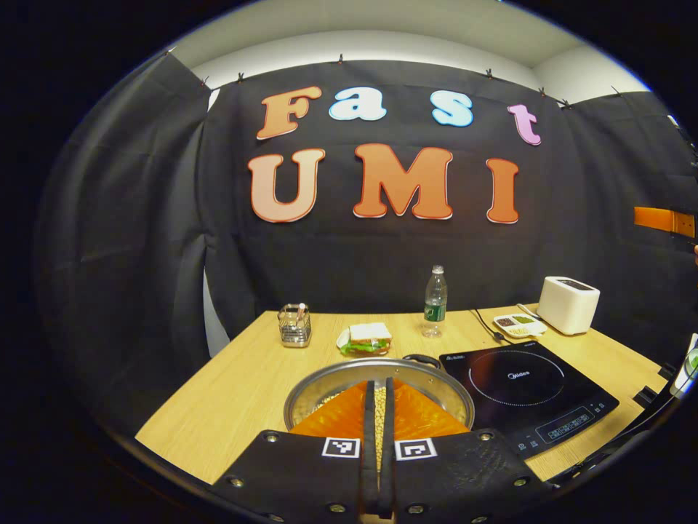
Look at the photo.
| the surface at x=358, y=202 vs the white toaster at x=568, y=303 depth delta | 35.6 centimeters |
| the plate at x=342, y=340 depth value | 59.8 centimeters |
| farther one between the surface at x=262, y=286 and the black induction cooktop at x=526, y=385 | the surface at x=262, y=286 |
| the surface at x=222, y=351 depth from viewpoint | 51.0 centimeters |
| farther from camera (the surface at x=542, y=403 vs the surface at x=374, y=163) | the surface at x=374, y=163 |
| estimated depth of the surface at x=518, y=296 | 76.6 centimeters |
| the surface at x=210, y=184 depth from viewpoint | 78.4 centimeters |
